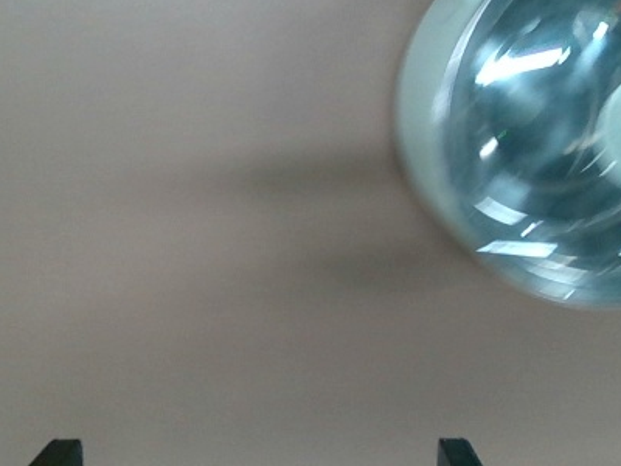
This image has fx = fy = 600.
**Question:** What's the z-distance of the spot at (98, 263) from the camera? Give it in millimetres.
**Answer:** Roughly 512 mm

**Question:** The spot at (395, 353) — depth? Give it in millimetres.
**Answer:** Roughly 554 mm

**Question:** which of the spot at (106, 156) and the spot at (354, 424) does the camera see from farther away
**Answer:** The spot at (354, 424)

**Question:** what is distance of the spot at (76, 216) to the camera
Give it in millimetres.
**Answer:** Roughly 498 mm

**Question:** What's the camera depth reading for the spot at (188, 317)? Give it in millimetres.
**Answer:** Roughly 532 mm

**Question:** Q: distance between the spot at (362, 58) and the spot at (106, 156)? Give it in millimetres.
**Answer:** Roughly 220 mm

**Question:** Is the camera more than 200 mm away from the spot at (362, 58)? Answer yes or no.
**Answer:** Yes

